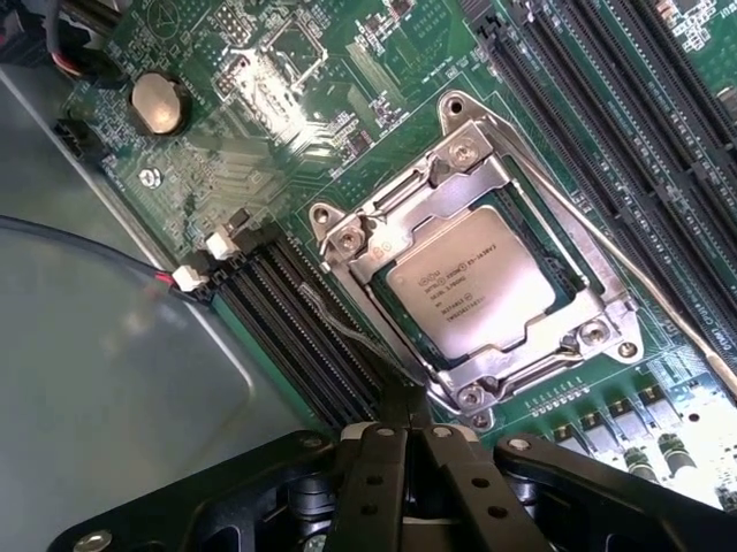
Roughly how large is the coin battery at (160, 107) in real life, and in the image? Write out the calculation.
Actual span ≈ 2.1 cm
Endpoints: (160, 71), (160, 135)
Span in the image = 135 − 71 = 64 px
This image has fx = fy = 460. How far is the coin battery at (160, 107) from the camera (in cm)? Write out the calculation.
Distance = focal length × actual span / span in the image = 460 × 2.1 / 64 = 15.1 cm
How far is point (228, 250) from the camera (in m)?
0.153
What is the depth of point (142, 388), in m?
0.145
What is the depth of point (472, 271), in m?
0.144
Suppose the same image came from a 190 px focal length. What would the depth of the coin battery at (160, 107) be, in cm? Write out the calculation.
Distance = focal length × actual span / span in the image = 190 × 2.1 / 64 = 6.2 cm
